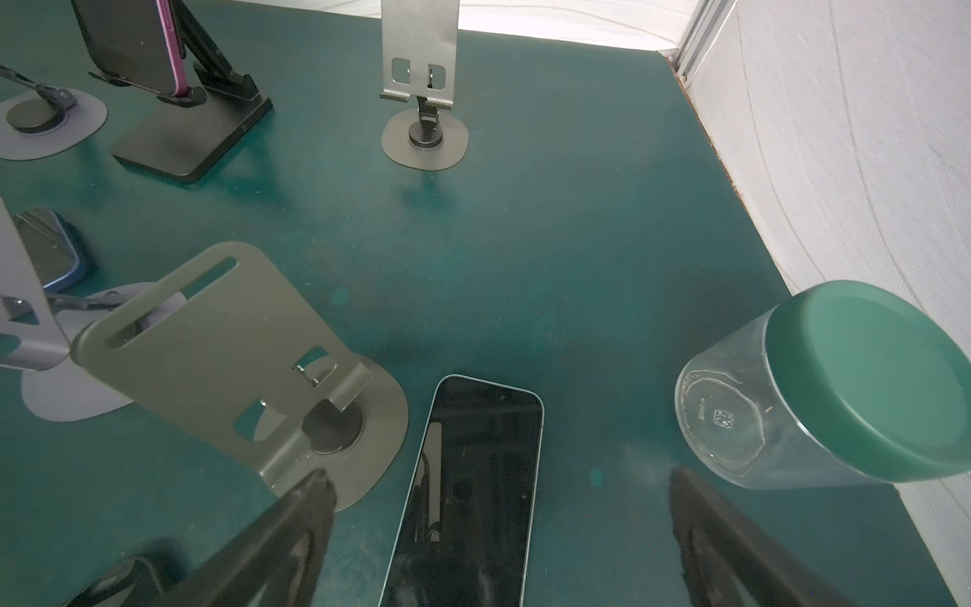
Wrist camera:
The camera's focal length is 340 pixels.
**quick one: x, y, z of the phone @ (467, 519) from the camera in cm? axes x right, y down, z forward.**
-1.9, 11.9, 19.2

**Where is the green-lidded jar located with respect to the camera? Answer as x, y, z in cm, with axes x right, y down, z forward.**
13.5, 3.9, 14.0

